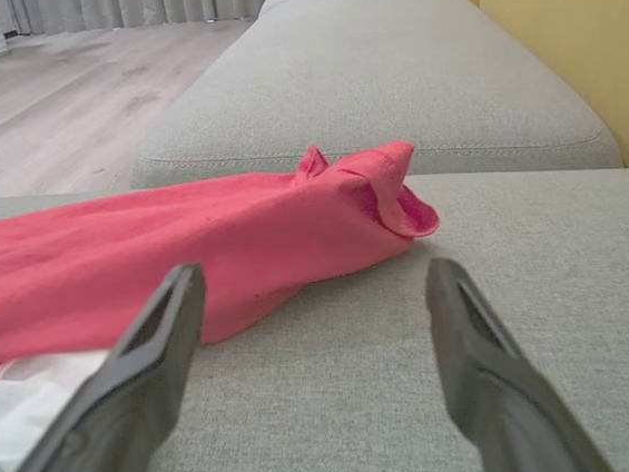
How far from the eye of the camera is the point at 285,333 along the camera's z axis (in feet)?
0.82

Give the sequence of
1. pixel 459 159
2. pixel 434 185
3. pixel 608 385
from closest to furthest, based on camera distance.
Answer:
pixel 608 385 → pixel 434 185 → pixel 459 159

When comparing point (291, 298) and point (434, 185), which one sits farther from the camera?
point (434, 185)

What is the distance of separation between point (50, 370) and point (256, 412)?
0.09 m

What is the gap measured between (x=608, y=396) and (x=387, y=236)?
0.400ft

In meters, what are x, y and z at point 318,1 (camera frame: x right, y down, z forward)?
(0.010, -0.556, 1.299)

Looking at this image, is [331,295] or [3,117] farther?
[3,117]

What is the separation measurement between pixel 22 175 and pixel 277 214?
144.7 centimetres

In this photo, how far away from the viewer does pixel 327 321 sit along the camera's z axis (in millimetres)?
258

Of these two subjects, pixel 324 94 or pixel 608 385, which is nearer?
pixel 608 385

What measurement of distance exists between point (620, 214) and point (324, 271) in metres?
0.20

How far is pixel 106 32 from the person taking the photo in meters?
3.38

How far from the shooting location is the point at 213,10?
346.8 cm

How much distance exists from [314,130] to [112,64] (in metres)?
2.34

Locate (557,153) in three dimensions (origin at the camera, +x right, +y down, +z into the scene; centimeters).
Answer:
(24.5, -8.4, 55.7)

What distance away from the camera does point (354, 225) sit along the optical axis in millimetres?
271

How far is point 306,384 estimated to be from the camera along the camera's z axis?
0.22 metres

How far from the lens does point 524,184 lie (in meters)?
0.39

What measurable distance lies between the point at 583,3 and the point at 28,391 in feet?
2.57

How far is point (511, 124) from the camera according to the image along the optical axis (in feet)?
1.88

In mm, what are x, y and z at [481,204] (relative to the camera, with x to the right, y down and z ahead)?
(110, -21, 362)

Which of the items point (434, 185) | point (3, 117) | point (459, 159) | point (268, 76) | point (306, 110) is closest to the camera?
point (434, 185)

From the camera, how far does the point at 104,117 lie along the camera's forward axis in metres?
1.87
